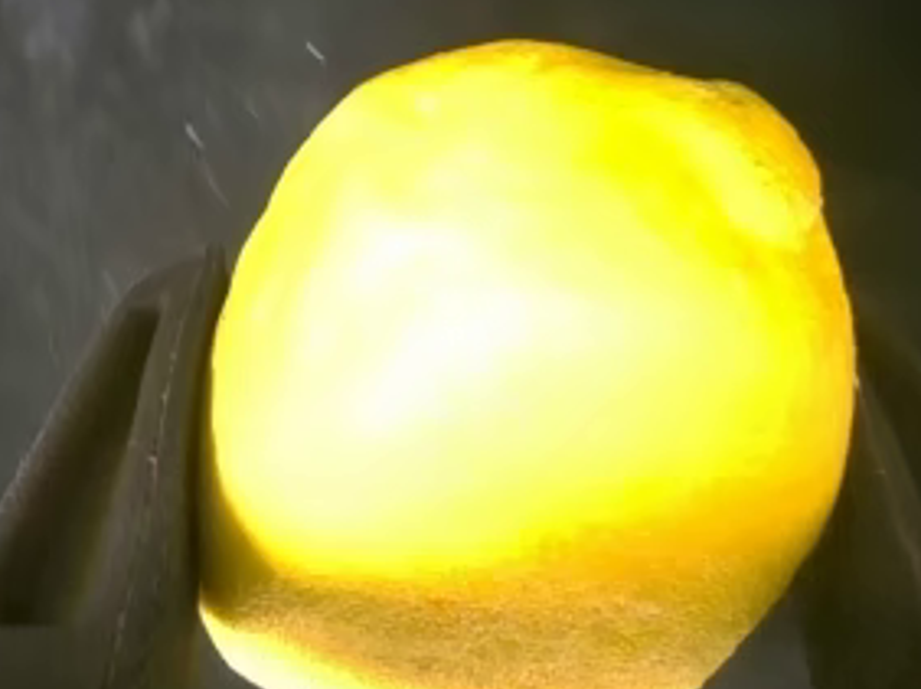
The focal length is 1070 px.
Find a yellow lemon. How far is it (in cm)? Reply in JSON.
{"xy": [527, 419], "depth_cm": 8.6}
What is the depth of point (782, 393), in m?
0.090
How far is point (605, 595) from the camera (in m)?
0.094
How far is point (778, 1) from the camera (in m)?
0.143
